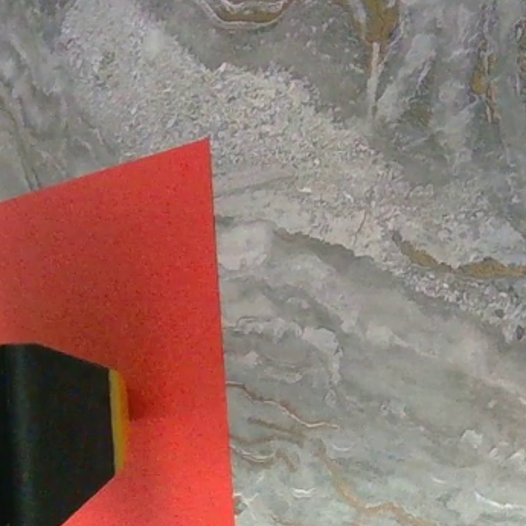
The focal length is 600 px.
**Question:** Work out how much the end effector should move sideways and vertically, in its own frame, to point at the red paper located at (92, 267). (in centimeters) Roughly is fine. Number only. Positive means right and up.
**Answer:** -6, -4

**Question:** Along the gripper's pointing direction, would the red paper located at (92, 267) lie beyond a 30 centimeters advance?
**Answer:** no

